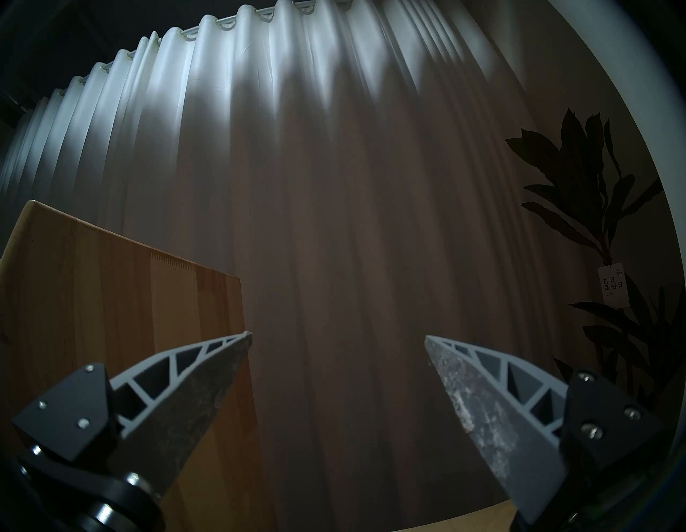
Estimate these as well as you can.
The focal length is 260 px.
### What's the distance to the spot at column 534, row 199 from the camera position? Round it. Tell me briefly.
The range from the camera to the spot at column 534, row 199 is 91 cm.

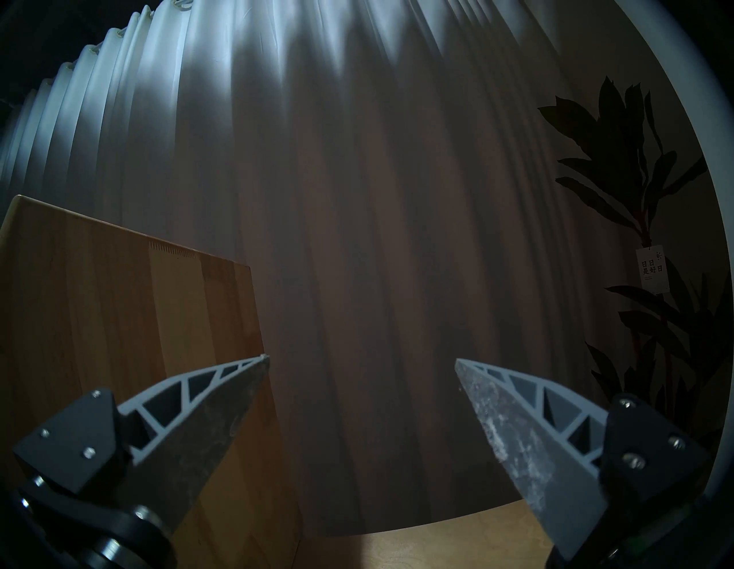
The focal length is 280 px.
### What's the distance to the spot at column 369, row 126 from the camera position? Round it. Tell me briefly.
The range from the camera to the spot at column 369, row 126 is 90 cm.

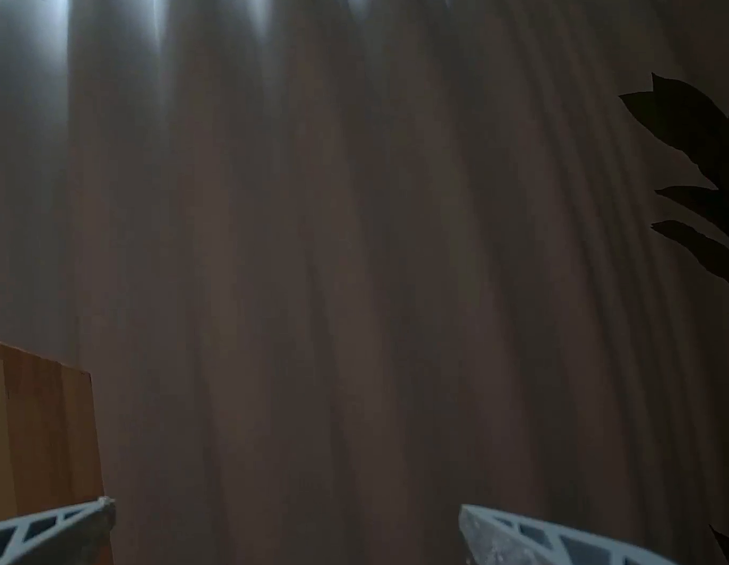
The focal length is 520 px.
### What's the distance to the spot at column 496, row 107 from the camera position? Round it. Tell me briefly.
The range from the camera to the spot at column 496, row 107 is 106 cm.

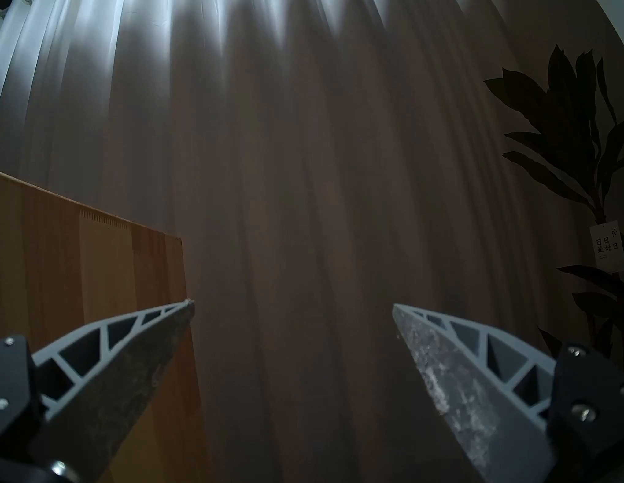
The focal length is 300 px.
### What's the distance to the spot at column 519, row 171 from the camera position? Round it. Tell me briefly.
The range from the camera to the spot at column 519, row 171 is 93 cm.

